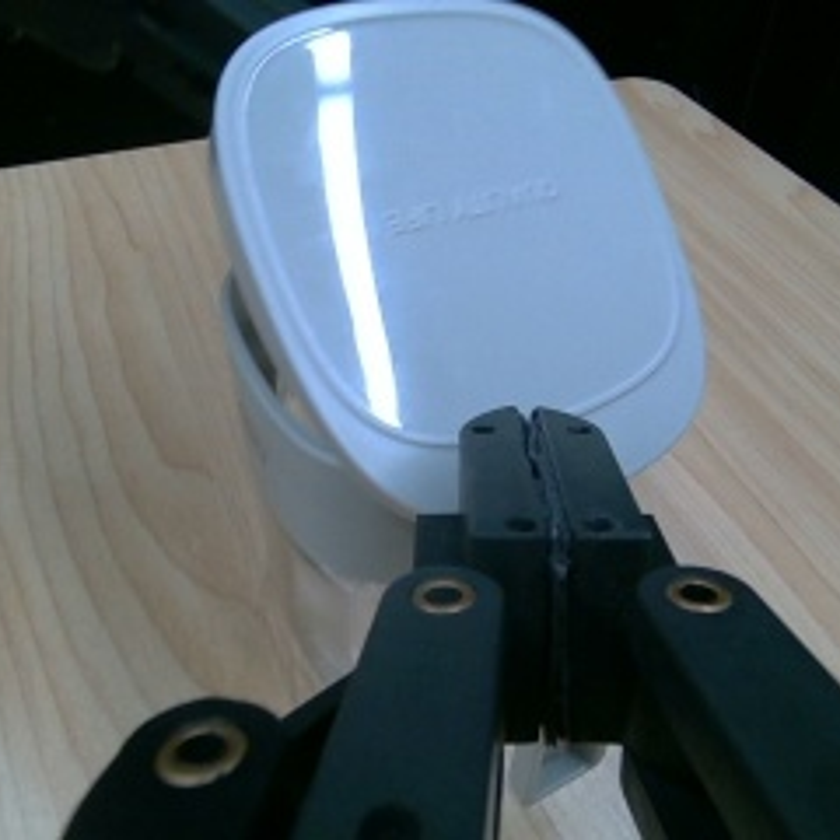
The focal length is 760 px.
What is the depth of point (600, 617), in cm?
7.9
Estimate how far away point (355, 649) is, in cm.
21.3
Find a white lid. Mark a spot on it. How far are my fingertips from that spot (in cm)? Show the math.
Where the fingertips would meet: at (520, 478), depth ≈ 11.2 cm
White lid: at (463, 271), depth ≈ 13.1 cm
Forward = object depth - fingertip depth = 13.1 - 11.2 = 1.9 cm
Right of the fingertips ≈ -0.8 cm
Down from the fingertips ≈ -3.4 cm
Straight-line distance = √(forward² + right² + down²) = √(1.9² + (-0.8)² + (-3.4)²) = 4.0 cm
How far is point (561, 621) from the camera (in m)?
0.080
